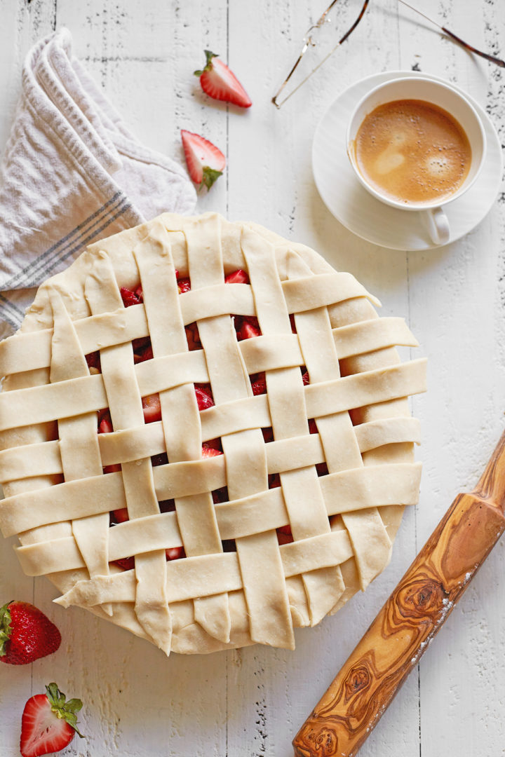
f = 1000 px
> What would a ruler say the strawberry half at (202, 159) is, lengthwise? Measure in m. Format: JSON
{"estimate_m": 0.043}
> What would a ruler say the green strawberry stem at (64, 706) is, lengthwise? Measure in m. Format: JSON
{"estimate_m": 0.042}
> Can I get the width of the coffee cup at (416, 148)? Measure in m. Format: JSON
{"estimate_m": 0.094}
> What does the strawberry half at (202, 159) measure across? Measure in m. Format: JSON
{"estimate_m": 0.025}
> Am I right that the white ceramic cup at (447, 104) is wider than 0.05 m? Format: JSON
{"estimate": true}
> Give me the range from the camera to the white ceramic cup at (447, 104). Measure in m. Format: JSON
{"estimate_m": 0.687}
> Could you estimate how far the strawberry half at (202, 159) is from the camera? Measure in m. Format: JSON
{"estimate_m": 0.711}
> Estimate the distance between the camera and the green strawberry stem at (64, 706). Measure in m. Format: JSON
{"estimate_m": 0.671}
